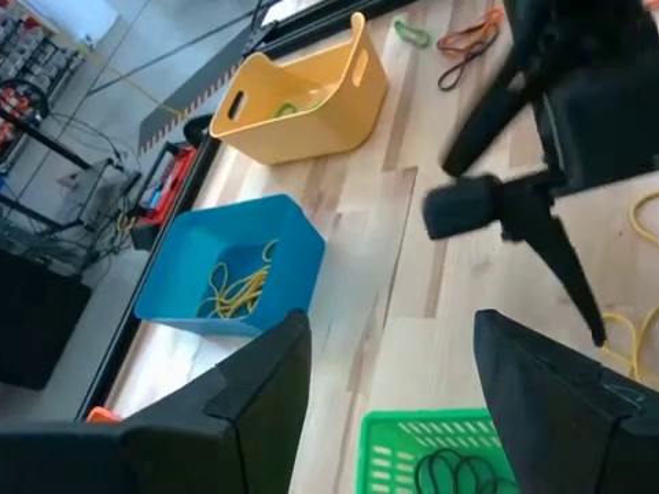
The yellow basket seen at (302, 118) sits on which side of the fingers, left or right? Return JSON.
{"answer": "left"}

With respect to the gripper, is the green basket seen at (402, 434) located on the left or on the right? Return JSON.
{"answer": "right"}

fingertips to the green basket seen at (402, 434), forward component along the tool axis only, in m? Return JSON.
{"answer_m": 0.126}

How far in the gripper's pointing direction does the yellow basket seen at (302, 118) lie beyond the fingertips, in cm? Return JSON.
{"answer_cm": 36.7}

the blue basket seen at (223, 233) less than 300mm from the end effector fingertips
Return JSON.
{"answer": false}

